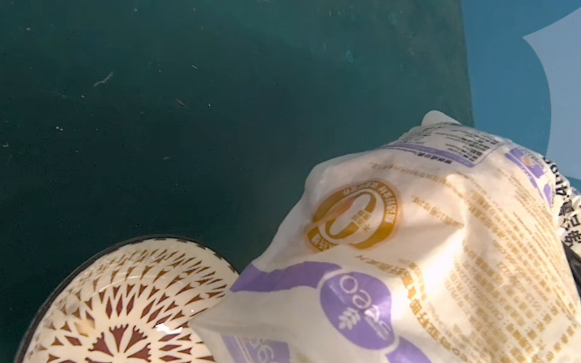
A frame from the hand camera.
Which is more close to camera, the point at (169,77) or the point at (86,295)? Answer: the point at (86,295)
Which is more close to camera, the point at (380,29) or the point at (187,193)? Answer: the point at (187,193)
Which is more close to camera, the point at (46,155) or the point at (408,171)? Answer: the point at (408,171)
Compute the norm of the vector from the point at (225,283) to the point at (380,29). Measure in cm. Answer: about 33.9 cm
